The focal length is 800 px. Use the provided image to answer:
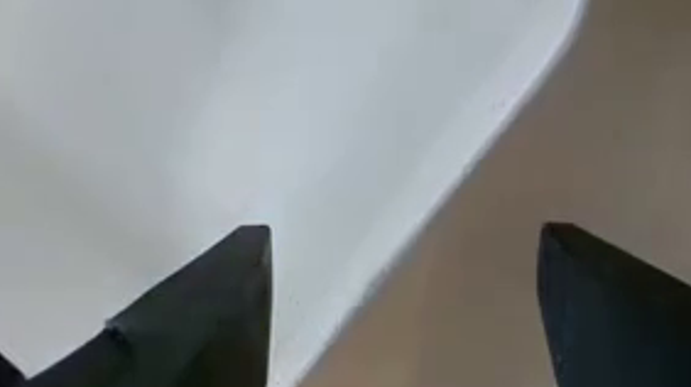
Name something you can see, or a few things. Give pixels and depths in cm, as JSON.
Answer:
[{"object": "white basket", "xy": [170, 1], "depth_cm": 20.4}]

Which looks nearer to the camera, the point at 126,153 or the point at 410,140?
the point at 410,140

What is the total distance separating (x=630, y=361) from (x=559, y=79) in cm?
10.0

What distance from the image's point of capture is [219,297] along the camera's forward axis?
0.267ft

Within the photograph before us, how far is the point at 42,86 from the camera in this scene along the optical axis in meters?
0.24

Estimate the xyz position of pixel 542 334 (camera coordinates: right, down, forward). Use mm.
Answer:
(50, 35, 204)

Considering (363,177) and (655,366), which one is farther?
(363,177)

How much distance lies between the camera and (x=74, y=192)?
0.25m

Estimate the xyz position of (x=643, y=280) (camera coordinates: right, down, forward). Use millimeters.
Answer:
(32, 9, 87)

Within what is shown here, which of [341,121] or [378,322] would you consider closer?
[341,121]

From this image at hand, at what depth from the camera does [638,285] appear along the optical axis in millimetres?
87

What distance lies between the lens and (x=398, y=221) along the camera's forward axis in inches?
8.02

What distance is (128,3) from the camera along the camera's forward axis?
0.690 ft

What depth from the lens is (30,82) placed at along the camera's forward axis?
0.793ft

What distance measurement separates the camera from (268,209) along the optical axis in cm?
22.0

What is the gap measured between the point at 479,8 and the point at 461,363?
9.9cm

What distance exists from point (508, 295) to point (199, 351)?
0.14m
